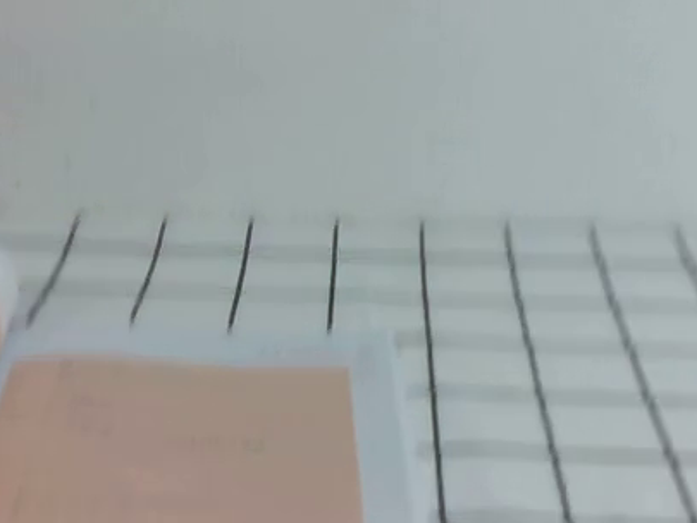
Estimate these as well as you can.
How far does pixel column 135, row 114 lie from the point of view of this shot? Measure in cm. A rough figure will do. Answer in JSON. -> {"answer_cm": 57}
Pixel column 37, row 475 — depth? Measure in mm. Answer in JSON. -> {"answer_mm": 389}
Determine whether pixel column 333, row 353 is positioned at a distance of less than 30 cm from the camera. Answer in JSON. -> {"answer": false}
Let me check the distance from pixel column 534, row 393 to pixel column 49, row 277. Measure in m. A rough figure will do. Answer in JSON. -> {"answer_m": 0.25}
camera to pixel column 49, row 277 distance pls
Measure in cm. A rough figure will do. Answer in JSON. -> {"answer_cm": 54}
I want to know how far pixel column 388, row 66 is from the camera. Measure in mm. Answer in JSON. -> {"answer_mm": 556}
